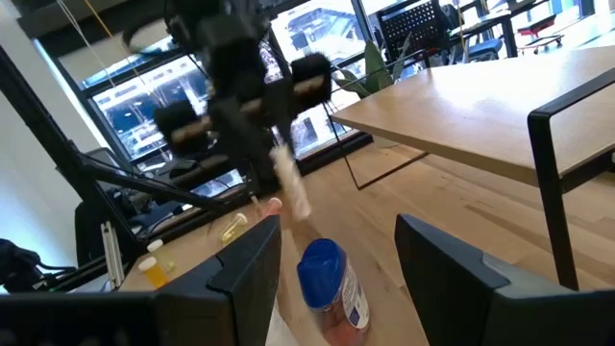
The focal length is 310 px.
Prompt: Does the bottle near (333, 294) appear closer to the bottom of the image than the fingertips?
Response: yes

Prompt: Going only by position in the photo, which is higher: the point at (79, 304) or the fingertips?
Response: the fingertips

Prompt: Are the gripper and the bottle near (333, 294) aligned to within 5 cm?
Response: no

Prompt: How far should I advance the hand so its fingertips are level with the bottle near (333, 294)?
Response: 109 mm

